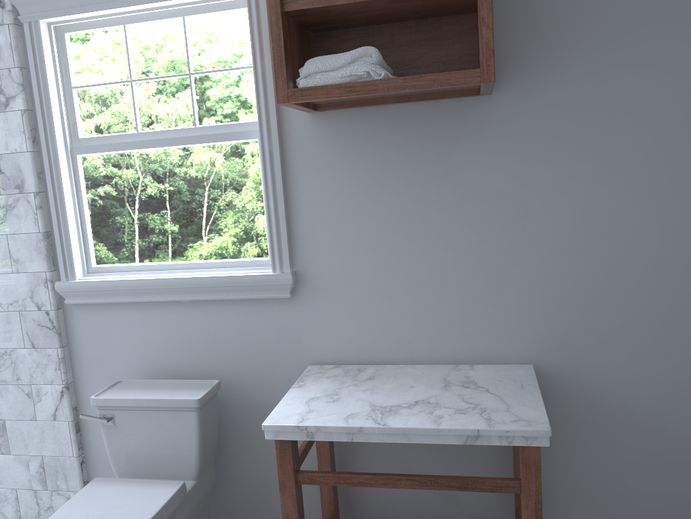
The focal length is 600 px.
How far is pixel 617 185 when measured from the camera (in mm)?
1989

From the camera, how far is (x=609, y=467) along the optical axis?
84.5 inches

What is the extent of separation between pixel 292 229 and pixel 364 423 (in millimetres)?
816

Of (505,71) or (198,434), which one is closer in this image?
(505,71)

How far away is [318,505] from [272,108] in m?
1.56

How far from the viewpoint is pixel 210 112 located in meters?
14.4

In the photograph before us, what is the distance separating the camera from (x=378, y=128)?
2123 millimetres

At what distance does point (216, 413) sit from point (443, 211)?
1.16 meters

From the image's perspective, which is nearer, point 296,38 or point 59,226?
point 296,38

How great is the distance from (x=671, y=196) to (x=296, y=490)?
153 centimetres

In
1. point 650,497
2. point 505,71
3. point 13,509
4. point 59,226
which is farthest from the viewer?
point 13,509

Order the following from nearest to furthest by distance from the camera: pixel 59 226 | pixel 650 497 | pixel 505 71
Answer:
pixel 505 71
pixel 650 497
pixel 59 226

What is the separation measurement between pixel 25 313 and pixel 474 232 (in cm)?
398

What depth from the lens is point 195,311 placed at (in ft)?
7.84

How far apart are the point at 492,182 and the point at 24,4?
189 centimetres

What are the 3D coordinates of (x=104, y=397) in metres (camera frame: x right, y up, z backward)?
(-0.90, -0.52, -2.25)

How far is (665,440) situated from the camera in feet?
6.86

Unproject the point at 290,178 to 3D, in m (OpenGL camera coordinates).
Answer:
(-0.20, 0.30, -2.22)

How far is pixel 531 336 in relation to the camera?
6.98 feet

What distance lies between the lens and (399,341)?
2.23 meters

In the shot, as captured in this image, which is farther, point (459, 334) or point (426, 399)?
point (459, 334)

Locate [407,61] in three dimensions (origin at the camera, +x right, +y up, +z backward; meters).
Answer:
(0.21, 0.68, -2.05)

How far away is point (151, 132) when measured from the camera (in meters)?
2.38
